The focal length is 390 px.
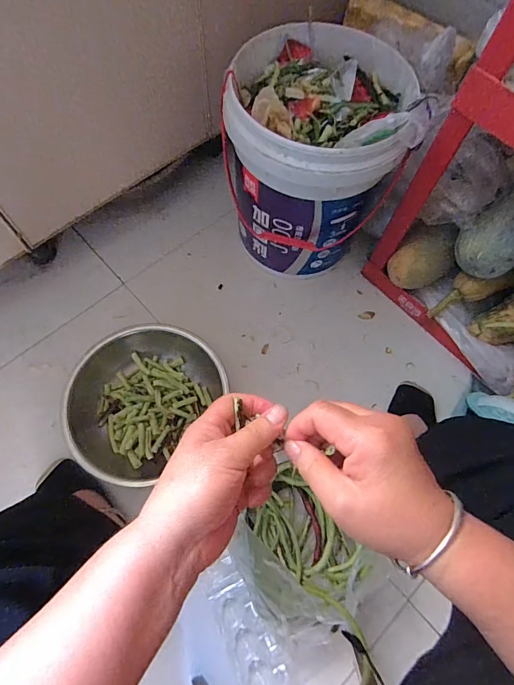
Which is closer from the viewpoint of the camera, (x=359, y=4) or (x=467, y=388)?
(x=467, y=388)

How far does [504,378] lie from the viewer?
0.76 meters

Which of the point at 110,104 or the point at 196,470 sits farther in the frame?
the point at 110,104

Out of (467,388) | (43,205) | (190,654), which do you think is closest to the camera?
(190,654)

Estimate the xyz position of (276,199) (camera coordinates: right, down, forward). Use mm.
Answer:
(35, -248, 672)

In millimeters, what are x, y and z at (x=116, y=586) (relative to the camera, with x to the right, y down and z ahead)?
(-78, 136, 216)

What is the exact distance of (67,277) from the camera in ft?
2.81

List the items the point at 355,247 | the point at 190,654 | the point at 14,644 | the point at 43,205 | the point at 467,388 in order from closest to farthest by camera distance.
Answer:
the point at 14,644, the point at 190,654, the point at 43,205, the point at 467,388, the point at 355,247

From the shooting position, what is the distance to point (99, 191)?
2.580 feet

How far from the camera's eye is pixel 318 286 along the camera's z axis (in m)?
0.87

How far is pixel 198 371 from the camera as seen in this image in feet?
2.51

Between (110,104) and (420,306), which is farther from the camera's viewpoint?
(420,306)

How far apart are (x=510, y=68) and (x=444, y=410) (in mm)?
551

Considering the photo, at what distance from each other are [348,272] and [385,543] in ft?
2.37

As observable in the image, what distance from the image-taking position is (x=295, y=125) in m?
0.62

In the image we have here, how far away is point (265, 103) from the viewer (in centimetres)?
58.4

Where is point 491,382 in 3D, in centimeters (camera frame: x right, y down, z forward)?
(46.5, 7.9, 76.9)

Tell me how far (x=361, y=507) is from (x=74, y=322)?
739mm

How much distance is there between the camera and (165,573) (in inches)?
8.98

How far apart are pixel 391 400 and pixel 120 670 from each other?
0.65 metres

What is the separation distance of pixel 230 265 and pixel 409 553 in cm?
73.9

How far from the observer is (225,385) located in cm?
69.9

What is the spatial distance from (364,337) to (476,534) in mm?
617
